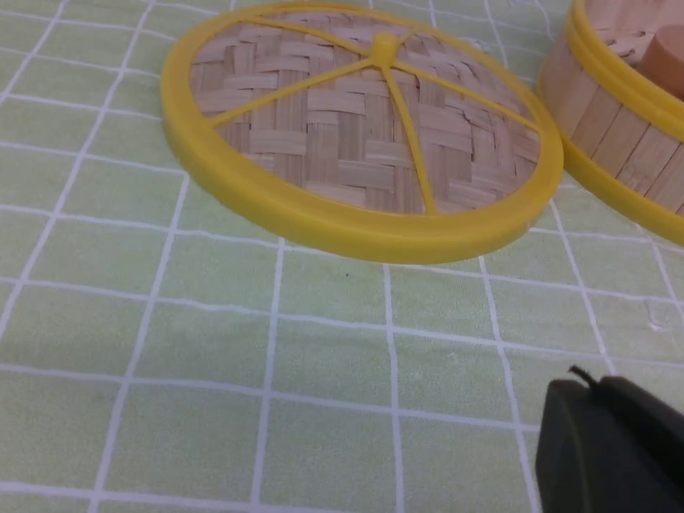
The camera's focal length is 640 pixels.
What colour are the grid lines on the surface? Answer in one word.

White

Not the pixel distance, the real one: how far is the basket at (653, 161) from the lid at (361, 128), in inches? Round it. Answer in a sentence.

The distance of the basket at (653, 161) from the lid at (361, 128) is about 6 inches.

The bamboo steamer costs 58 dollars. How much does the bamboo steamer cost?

The bamboo steamer costs 58 dollars.

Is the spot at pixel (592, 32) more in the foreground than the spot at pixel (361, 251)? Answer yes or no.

no

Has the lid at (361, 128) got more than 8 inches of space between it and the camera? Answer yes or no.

yes

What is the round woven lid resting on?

The tiled surface

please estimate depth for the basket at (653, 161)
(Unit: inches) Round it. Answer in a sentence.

Relative to the camera, the basket at (653, 161) sits at a depth of 13 inches.

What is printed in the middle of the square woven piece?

The woven piece is round, not square, and it has no print, just a knob with spokes.

